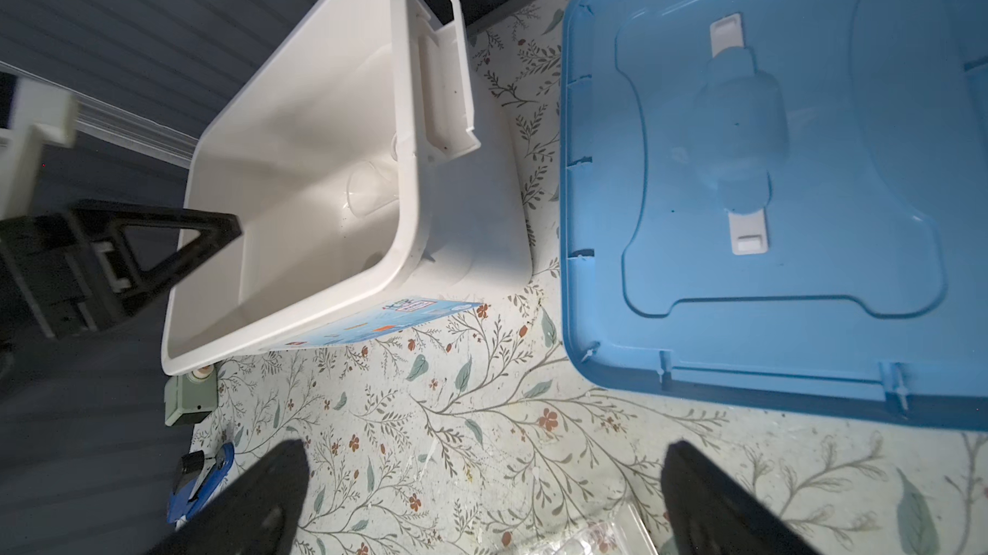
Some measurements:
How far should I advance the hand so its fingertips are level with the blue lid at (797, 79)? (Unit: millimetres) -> About 192 millimetres.
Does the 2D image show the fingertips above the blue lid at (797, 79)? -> No.
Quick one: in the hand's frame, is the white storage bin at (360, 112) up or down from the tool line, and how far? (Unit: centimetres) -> Go 3.8 centimetres up.
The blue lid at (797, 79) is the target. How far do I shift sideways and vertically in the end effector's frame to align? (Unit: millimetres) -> It's 203 millimetres to the right and 74 millimetres up.
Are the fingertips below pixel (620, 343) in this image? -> Yes.
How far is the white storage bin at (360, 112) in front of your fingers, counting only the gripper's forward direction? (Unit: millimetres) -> Around 333 millimetres to go.
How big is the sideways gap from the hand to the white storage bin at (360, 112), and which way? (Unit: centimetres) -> My estimate is 12.1 centimetres to the left.
